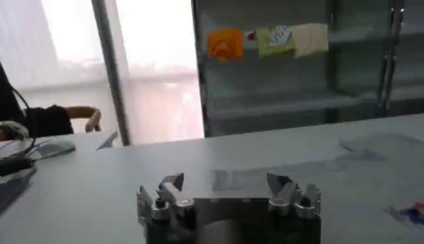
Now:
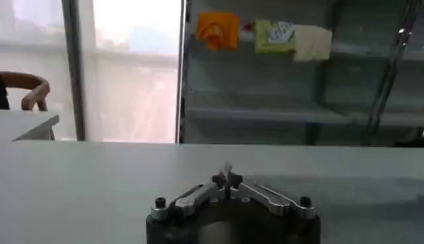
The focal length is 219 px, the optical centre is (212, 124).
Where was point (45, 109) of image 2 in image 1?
[100, 130]
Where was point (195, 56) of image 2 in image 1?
[210, 67]
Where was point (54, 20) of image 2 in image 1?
[96, 59]
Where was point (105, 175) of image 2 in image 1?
[157, 162]
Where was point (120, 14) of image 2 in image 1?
[145, 44]
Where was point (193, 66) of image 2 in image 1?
[211, 76]
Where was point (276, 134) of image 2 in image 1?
[296, 124]
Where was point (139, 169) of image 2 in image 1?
[177, 156]
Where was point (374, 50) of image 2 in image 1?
[372, 32]
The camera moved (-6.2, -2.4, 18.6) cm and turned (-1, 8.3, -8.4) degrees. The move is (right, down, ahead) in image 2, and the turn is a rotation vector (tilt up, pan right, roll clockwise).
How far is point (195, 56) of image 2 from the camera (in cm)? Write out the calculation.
Same point in image 1: (210, 67)
Lens distortion: small
Without the rotation = (210, 67) rotated by (1, -8.3, 8.4) degrees = (187, 60)
Shift in x = 187 − 195 = -8 px, too small to triangulate
Estimated depth ≈ 130.8 cm
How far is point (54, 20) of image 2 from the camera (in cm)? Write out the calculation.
Same point in image 1: (96, 59)
Lens distortion: small
Without the rotation = (96, 59) rotated by (1, -8.3, 8.4) degrees = (63, 28)
Shift in x = 63 − 54 = 9 px, too small to triangulate
Estimated depth ≈ 137.6 cm
